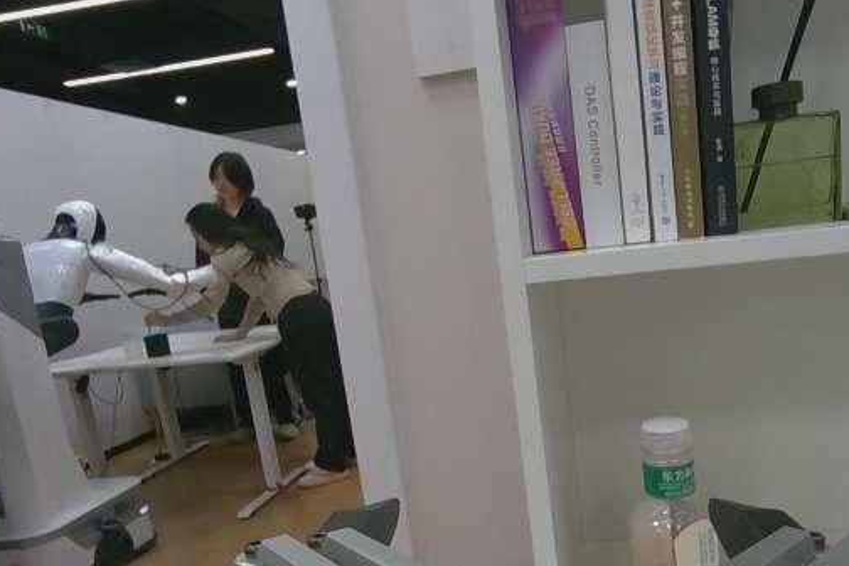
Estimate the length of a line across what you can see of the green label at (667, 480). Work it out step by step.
Actual size ≈ 3.8 cm
Edges: (644, 481), (693, 479)
Apparent size = √((693 − 644)² + (481 − 479)²) = 49 px
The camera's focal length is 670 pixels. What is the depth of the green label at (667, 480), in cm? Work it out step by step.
Depth = focal length × actual size / apparent size = 670 × 3.8 / 49 = 52.0 cm
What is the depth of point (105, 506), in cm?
248.5
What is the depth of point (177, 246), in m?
4.495
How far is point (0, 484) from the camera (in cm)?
224.1
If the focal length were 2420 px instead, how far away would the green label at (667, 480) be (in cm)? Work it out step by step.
Depth = focal length × actual size / apparent size = 2420 × 3.8 / 49 = 187.7 cm
